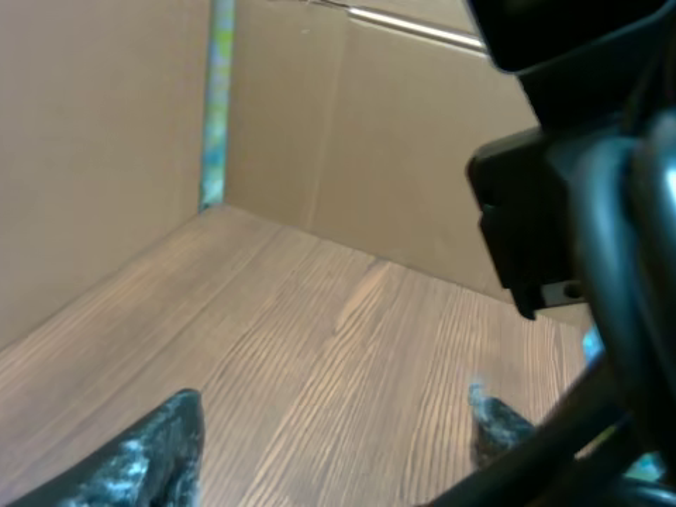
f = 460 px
Prompt: Is the spot at pixel <111, 321> at less than 33 cm from the camera?
Response: No.

Prompt: Give the depth of the spot at pixel <351, 210> relative to the camera.
Response: 92.7 cm.

Prompt: The spot at pixel <276, 28> is how far from the camera?
Response: 80.1 cm.

Prompt: Could you figure out which of the spot at pixel <66, 258> and the spot at pixel <320, 31> is farther away?
Response: The spot at pixel <320, 31>.

Prompt: What distance separates the spot at pixel <114, 475> from the camera?
Response: 6.1 cm.

